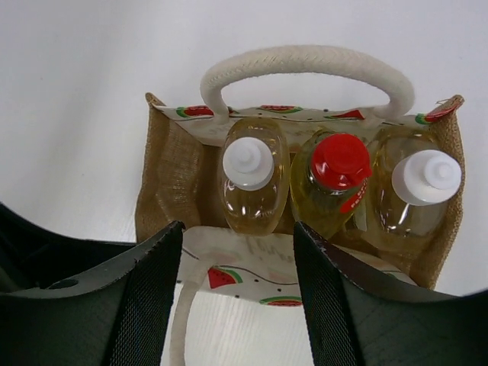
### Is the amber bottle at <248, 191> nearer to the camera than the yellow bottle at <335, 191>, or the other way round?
the yellow bottle

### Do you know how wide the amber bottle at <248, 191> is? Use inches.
1.9 in

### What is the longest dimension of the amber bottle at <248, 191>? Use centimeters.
8.5 cm

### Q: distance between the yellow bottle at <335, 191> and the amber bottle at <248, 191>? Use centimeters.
5.6 cm

